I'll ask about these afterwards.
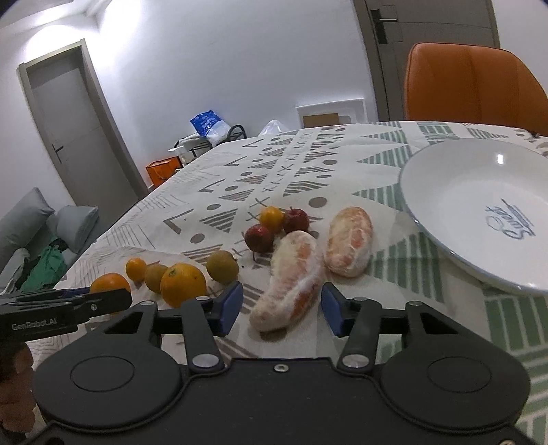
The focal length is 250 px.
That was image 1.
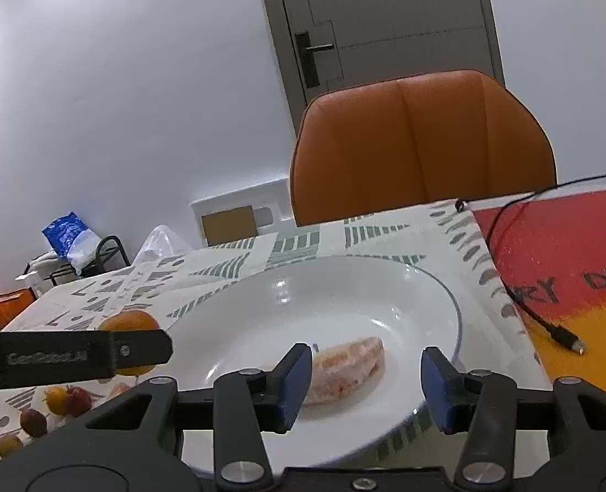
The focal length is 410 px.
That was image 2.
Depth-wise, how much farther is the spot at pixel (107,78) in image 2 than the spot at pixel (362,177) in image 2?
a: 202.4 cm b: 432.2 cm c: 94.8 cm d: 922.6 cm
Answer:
c: 94.8 cm
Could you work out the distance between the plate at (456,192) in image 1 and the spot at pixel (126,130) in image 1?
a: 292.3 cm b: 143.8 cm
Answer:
a: 292.3 cm
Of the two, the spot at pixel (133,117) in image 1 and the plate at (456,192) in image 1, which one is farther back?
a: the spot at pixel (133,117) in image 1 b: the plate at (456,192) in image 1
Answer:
a: the spot at pixel (133,117) in image 1
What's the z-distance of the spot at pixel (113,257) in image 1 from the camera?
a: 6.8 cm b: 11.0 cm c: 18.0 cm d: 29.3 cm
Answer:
d: 29.3 cm
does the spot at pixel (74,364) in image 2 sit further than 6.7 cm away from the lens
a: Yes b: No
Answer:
a: Yes
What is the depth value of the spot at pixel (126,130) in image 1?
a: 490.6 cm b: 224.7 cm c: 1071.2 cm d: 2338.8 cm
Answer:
b: 224.7 cm
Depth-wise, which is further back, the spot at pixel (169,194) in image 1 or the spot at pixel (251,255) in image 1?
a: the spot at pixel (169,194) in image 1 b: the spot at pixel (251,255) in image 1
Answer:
a: the spot at pixel (169,194) in image 1
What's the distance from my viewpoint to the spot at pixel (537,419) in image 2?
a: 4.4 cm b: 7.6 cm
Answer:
b: 7.6 cm
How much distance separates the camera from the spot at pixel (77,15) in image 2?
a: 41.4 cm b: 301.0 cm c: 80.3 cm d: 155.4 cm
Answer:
d: 155.4 cm
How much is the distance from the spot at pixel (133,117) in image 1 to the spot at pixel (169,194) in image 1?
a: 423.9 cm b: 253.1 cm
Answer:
b: 253.1 cm
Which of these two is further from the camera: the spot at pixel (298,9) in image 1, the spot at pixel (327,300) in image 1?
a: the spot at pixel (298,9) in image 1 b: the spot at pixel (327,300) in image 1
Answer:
a: the spot at pixel (298,9) in image 1
